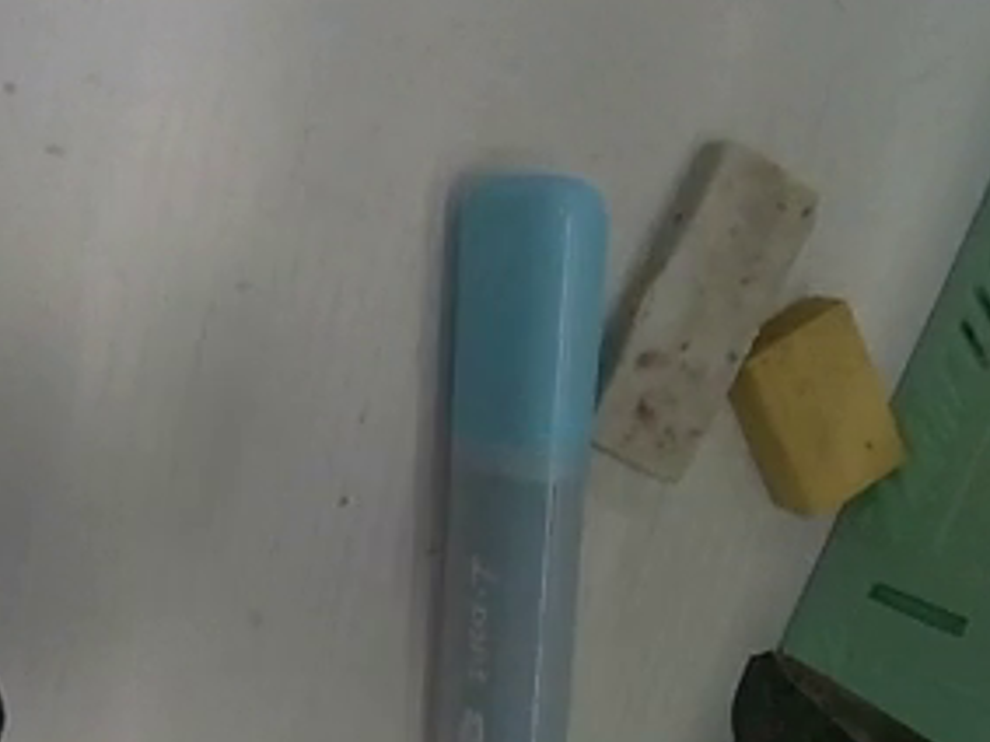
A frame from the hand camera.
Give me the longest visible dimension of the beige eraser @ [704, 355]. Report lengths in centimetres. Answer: Approx. 5.4 centimetres.
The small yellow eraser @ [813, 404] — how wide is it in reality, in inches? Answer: Approx. 1.0 inches.
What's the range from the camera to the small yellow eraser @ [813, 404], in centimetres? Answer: Approx. 23.3 centimetres.
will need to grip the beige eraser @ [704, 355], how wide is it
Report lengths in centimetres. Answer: Approx. 2.2 centimetres.
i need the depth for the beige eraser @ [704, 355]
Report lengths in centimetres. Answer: Approx. 22.5 centimetres.
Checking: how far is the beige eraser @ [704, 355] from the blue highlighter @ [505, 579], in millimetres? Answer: Approx. 50 millimetres.
